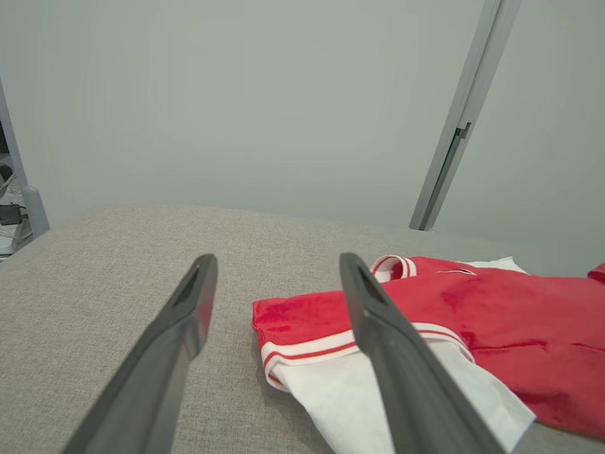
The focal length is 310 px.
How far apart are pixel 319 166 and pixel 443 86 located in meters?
0.30

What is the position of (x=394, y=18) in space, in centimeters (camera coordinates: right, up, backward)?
(17.1, 39.0, -58.9)

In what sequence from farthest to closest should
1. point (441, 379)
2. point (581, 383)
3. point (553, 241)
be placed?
point (553, 241) → point (581, 383) → point (441, 379)

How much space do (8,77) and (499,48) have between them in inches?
39.27

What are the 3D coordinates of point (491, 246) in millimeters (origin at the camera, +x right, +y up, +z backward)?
(276, -29, -458)

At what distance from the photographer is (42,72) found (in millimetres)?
593

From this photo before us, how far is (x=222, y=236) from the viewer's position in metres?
0.38

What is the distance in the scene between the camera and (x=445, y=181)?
73.8cm

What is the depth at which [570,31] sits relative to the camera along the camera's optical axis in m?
0.60

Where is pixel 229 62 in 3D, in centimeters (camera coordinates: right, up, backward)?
(-14.5, 32.5, -60.7)

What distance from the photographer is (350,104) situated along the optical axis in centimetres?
65.1

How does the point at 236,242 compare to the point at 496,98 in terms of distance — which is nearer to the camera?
the point at 236,242

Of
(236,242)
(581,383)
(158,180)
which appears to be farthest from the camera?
(158,180)

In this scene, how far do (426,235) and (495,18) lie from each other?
0.47m

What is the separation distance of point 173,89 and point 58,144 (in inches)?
11.92

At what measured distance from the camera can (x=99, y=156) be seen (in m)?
0.67

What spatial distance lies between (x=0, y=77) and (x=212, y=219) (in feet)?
1.99

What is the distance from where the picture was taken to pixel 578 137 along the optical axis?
0.69m

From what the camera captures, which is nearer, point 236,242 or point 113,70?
point 236,242

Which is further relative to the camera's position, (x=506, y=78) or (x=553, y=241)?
(x=553, y=241)

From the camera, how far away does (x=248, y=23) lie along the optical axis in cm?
58.1

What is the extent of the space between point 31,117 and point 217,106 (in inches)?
16.28

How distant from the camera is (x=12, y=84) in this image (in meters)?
0.60
